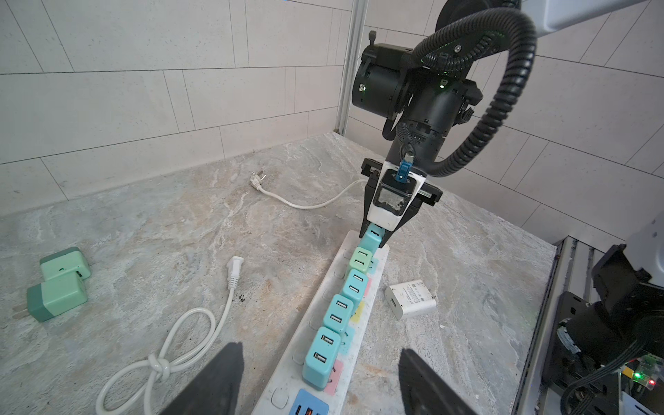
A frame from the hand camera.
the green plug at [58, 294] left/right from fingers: 0.324 m left
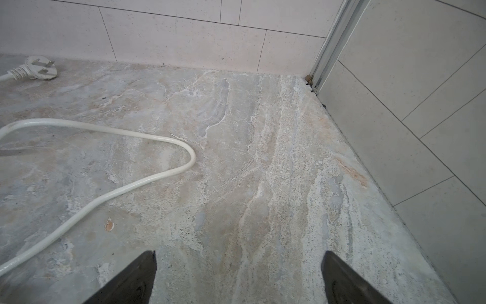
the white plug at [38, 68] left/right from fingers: 0.336 m left
